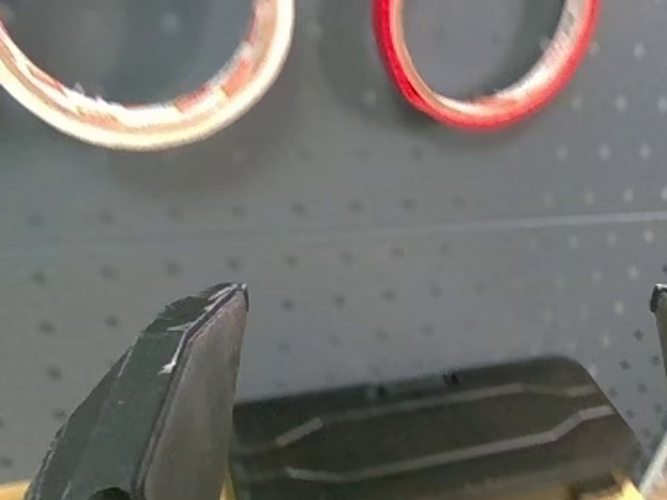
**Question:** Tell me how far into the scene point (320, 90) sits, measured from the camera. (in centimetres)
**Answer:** 27.2

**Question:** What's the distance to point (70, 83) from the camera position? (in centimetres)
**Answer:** 24.6

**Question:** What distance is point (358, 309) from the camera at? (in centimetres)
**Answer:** 33.2

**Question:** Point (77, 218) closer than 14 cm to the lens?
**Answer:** no

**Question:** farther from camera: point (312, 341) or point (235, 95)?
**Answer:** point (312, 341)

